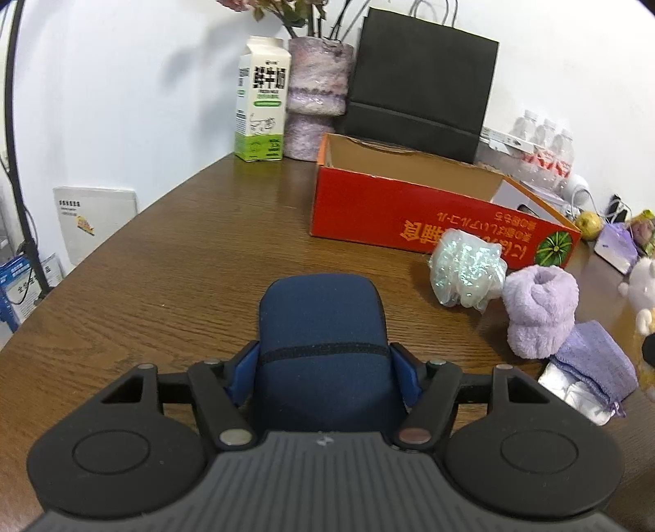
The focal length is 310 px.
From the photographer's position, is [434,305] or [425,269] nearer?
[434,305]

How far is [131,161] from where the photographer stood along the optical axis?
0.680 meters

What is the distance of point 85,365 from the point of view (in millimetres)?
133

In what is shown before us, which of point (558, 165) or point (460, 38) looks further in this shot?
point (558, 165)

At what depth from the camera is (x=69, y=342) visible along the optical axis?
5.58 inches

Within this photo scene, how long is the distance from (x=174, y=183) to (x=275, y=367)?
2.455 feet

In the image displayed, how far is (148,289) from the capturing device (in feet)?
0.650

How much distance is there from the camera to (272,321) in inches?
5.87

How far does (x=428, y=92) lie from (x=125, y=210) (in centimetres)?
84.4

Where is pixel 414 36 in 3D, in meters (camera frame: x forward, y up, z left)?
(0.406, 0.422, -0.158)

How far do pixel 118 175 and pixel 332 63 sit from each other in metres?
0.673

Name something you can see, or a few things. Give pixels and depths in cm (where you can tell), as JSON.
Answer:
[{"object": "lilac drawstring bag", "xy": [594, 368]}, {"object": "open red cardboard box", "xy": [409, 221], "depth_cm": 27.9}, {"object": "navy pouch", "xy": [321, 327], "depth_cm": 14.3}, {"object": "rolled lilac fleece", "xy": [540, 311], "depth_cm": 16.2}, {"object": "wooden table", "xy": [172, 270], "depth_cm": 22.2}, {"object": "milk carton", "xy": [262, 102], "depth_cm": 45.2}]

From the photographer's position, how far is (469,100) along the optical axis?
17.58 inches

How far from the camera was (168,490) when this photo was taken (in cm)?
3.9

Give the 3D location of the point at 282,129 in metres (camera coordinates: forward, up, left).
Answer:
(0.502, 0.257, 0.078)

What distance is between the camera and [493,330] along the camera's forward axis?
216 mm

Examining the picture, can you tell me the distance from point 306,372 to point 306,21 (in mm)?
553

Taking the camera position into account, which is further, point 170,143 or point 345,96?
point 170,143
